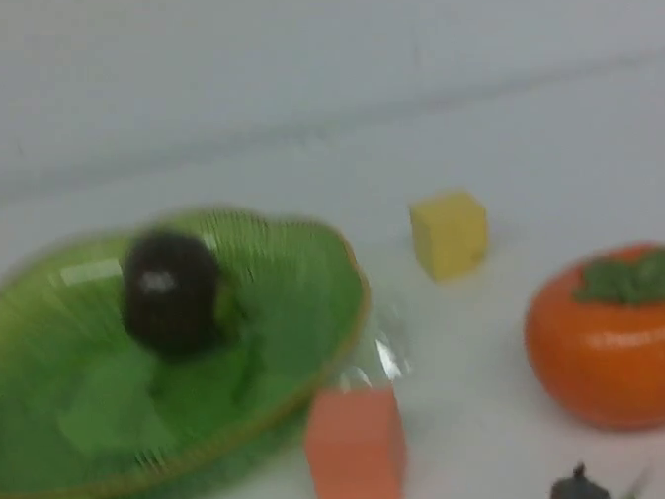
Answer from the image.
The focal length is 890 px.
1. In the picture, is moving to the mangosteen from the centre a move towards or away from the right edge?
away from
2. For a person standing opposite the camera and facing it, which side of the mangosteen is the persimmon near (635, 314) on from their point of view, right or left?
left
